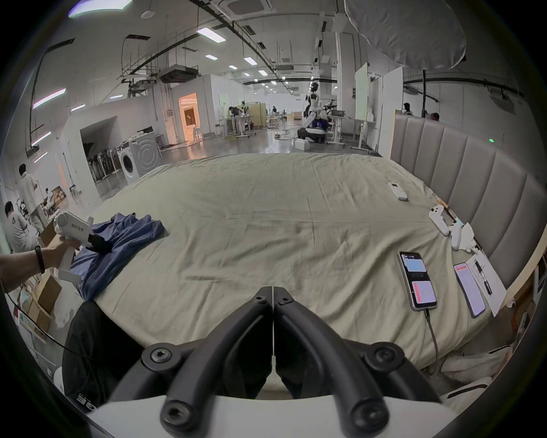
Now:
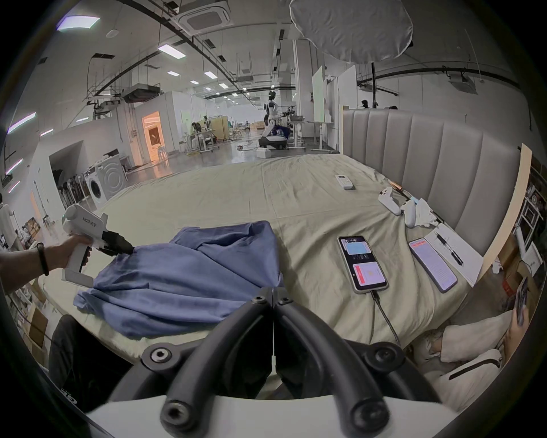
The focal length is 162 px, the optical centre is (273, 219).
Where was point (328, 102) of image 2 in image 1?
[371, 100]
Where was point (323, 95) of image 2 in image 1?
[366, 93]
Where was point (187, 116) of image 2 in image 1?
[224, 100]
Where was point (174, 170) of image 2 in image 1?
[208, 153]
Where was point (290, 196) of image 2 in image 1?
[349, 199]
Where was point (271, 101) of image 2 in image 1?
[313, 93]
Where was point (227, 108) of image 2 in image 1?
[265, 95]
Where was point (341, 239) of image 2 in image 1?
[401, 254]
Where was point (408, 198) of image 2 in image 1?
[454, 219]
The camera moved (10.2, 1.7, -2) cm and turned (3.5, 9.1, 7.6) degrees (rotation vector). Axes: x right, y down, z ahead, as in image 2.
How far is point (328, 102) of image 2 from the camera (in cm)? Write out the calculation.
Match in image 1: (371, 100)
Lens distortion: too large to triangulate
Estimated depth ≈ 312.3 cm
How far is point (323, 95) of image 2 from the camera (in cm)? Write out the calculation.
Match in image 1: (366, 93)
Lens distortion: too large to triangulate
Estimated depth ≈ 297.6 cm
